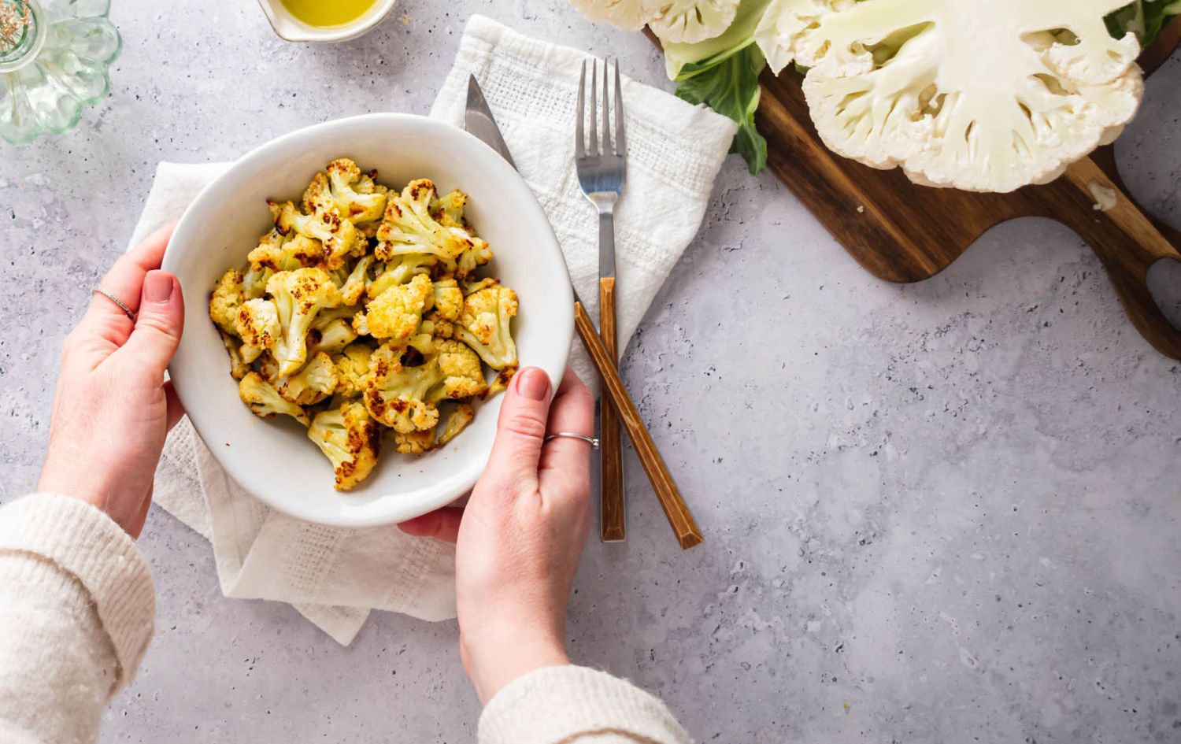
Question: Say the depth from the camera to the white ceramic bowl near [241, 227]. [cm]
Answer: Around 45.2 cm.

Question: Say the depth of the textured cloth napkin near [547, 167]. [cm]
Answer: Around 51.9 cm.

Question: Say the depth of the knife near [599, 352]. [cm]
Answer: Around 50.8 cm.

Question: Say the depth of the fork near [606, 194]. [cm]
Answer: Around 51.7 cm.

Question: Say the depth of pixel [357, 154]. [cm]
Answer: Around 45.5 cm.

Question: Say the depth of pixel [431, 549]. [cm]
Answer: Around 52.2 cm.

